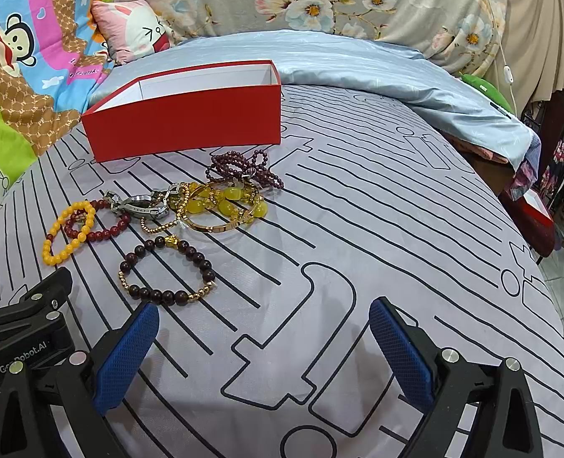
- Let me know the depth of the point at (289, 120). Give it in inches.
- It's about 12.3 inches away.
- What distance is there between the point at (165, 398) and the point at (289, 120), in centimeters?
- Just about 31.5 centimeters.
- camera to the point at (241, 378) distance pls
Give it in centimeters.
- The camera is 10.9 centimeters from the point at (241, 378).
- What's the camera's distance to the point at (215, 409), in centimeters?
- It's about 9.7 centimeters away.
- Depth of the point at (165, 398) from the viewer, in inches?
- It's roughly 3.8 inches from the lens.
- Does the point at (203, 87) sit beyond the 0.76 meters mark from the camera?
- no
